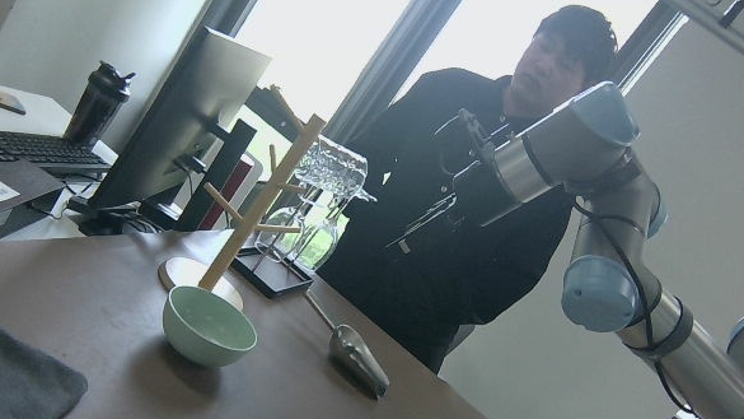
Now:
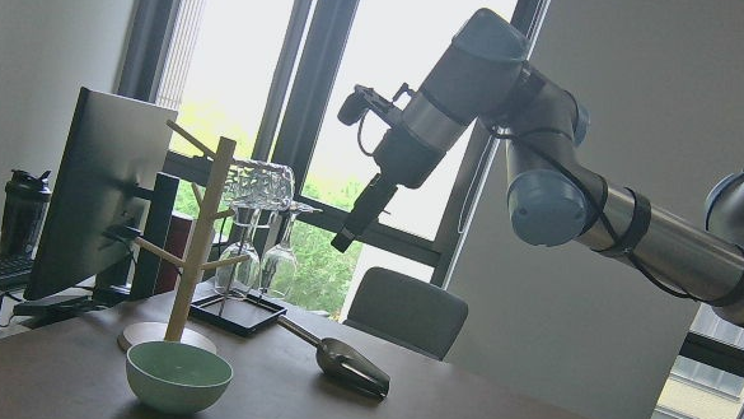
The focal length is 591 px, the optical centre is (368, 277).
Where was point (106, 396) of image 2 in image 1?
[138, 326]
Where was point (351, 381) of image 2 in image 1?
[354, 374]
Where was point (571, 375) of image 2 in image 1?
[549, 418]
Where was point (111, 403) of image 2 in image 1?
[141, 333]
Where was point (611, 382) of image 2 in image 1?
out of view
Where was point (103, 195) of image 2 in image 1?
[185, 126]
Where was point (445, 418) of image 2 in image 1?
out of view
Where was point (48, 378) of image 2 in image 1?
[92, 293]
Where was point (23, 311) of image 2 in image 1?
[75, 206]
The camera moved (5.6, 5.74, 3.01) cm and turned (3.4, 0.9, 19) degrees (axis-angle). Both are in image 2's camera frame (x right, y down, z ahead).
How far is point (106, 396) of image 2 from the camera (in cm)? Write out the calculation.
In image 1: (138, 326)
Lens distortion: small
Without the rotation = (138, 326) rotated by (-3.4, -0.9, -19) degrees = (160, 437)
Parallax in x = 160 - 106 = 54 px
Pixels from centre = 160 - 368 = -208 px
Depth = (focal length · move right - pixels from centre · move ahead) / parallax = (591 · 5.6 - (-208) · 3.01) / 54 = (3309.6 - (-626.08)) / 54 = 3935.68 / 54 = 72.9 cm
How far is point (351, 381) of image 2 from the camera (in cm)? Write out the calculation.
In image 1: (354, 374)
Lens distortion: small
Without the rotation = (354, 374) rotated by (-3.4, -0.9, -19) degrees = (383, 411)
Parallax in x = 383 - 351 = 32 px
Pixels from centre = 383 - 368 = 15 px
Depth = (focal length · move right - pixels from centre · move ahead) / parallax = (591 · 5.6 - 15 · 3.01) / 32 = (3309.6 - 45.15) / 32 = 3264.45 / 32 = 102.0 cm
